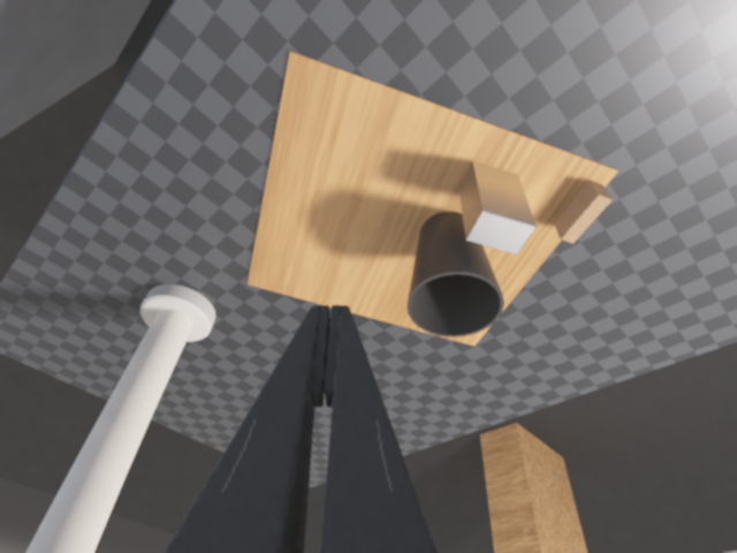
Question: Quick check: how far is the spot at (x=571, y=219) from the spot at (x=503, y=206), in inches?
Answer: 4.0 in

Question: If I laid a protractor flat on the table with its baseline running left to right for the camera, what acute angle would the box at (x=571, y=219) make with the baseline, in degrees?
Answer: 70 degrees

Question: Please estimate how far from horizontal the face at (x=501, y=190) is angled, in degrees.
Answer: 90 degrees

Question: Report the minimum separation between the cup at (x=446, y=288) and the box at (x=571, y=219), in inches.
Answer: 2.9 in

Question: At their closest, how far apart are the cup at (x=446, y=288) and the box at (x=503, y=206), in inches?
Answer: 0.6 in

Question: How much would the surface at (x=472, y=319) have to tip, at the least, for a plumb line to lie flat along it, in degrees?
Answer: 7 degrees

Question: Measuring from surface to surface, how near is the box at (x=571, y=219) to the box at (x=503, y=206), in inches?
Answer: 2.4 in

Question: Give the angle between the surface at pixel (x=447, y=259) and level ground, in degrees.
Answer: 83 degrees

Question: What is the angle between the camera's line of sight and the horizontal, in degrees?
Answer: 47 degrees

